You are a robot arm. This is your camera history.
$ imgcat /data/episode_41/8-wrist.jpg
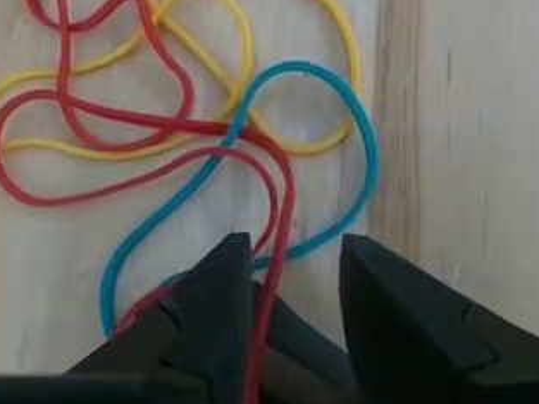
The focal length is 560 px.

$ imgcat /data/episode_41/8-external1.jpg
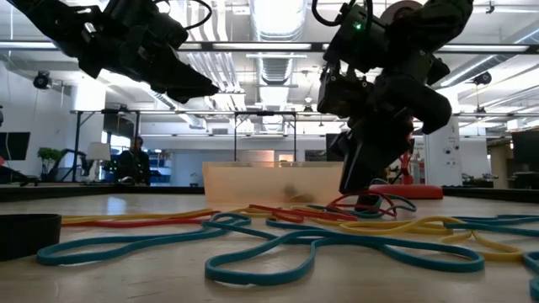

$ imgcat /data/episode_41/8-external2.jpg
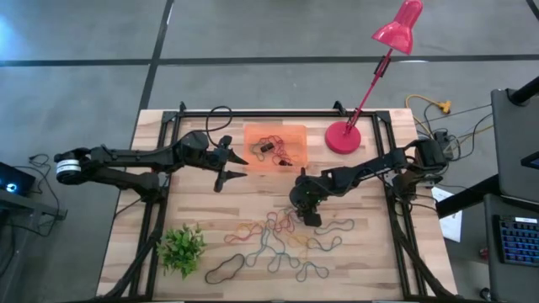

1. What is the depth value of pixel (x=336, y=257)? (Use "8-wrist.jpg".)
12.8cm
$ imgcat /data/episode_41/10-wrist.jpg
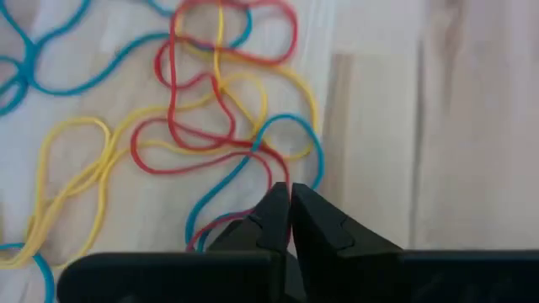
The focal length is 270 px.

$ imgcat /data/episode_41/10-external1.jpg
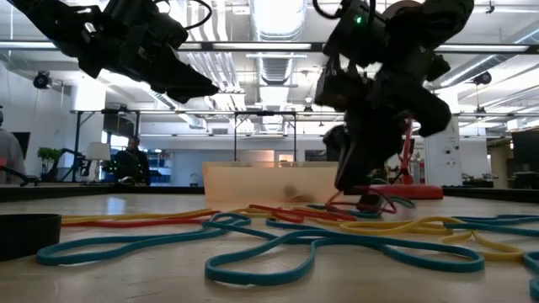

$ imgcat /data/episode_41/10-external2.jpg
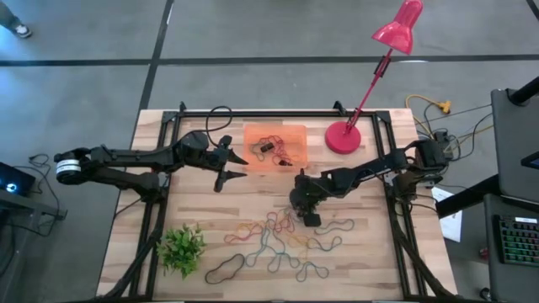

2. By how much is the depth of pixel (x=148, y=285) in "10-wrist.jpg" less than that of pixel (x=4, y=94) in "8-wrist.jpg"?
10.9cm
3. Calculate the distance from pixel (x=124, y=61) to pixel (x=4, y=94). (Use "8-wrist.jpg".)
3.4cm
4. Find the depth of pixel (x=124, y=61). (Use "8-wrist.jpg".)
14.1cm
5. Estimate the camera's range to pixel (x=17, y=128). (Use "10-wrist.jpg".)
14.9cm
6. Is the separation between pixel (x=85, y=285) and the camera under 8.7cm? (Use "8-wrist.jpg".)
no
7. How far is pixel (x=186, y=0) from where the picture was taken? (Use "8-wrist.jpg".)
14.0cm
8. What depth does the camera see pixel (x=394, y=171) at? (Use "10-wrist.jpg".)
12.8cm
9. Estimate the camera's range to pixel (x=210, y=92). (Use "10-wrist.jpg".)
14.4cm
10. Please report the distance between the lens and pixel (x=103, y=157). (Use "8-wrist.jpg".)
13.8cm
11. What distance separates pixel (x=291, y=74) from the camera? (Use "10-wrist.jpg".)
14.2cm
